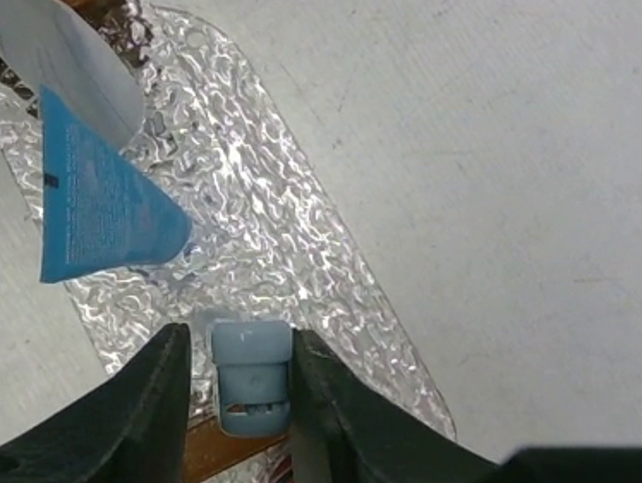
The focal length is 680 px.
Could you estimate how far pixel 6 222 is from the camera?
0.308 meters

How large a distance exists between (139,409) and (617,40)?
1.065 ft

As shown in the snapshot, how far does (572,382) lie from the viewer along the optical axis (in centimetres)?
32.8

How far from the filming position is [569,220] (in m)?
0.334

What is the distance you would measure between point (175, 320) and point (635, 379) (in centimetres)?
21.7

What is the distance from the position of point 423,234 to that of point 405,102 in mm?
64

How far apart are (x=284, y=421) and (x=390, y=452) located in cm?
6.2

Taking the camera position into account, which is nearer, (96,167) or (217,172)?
(96,167)

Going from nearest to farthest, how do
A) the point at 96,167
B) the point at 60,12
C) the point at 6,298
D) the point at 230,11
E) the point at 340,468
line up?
the point at 340,468 → the point at 60,12 → the point at 96,167 → the point at 6,298 → the point at 230,11

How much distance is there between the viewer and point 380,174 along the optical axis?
1.073ft

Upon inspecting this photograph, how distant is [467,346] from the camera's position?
324 millimetres

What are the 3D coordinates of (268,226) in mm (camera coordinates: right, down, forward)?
(-25, -7, 318)

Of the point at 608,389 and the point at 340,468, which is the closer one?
the point at 340,468

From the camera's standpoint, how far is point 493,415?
323 mm

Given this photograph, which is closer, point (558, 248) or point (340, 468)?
point (340, 468)

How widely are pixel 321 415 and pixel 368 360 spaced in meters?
0.228

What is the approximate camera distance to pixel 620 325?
1.090ft

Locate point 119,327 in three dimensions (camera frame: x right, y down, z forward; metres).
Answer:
(-0.094, 0.040, 0.306)

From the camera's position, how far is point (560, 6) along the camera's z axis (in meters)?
0.342

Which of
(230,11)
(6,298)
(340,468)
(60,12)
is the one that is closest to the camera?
(340,468)

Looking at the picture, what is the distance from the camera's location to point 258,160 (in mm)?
320

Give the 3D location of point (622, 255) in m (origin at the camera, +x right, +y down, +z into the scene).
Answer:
(0.142, 0.007, 0.335)

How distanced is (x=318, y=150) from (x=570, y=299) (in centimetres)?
13.8
